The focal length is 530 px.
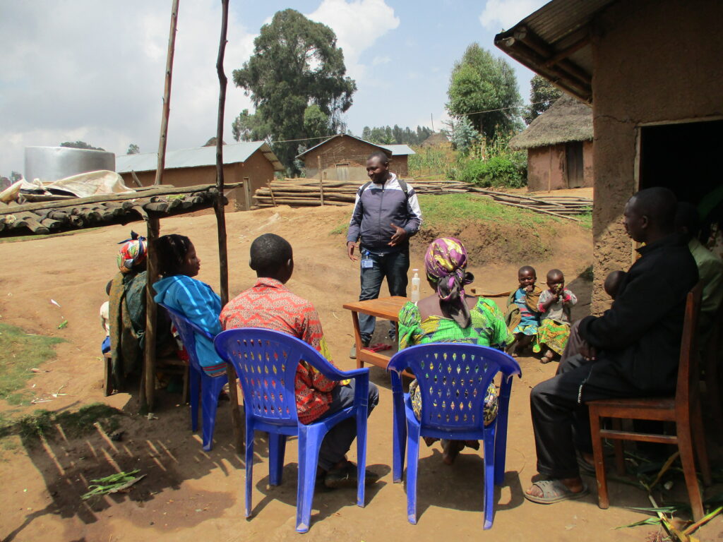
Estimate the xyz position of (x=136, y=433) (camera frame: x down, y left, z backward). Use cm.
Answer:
(112, 154, -365)

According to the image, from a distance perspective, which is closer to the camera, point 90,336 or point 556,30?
point 556,30

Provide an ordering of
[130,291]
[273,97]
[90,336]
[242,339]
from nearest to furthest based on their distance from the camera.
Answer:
[242,339]
[130,291]
[90,336]
[273,97]

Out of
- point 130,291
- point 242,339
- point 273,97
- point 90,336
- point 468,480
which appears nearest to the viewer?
point 242,339

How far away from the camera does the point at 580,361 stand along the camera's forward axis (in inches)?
116

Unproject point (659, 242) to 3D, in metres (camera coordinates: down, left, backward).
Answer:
(-0.14, -1.41, -2.52)

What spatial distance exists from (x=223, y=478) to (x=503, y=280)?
6.95 metres

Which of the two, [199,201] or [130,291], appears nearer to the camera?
[199,201]

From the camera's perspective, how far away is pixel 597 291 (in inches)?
195

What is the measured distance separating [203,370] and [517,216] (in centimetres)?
917

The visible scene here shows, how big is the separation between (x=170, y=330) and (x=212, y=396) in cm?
91

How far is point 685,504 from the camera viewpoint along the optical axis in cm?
253

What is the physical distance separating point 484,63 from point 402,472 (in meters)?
32.9

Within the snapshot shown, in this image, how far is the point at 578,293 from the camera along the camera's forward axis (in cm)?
771

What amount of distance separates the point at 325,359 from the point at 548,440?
1.23 meters

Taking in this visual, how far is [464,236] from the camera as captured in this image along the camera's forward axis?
10148 millimetres

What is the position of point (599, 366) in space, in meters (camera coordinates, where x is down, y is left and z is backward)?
(0.46, -1.15, -2.57)

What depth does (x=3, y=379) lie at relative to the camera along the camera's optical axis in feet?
14.3

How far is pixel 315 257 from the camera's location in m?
9.41

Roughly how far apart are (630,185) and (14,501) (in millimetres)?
4941

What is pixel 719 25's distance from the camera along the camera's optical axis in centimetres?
396

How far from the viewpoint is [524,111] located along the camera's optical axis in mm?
32375

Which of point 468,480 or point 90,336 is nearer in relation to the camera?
point 468,480
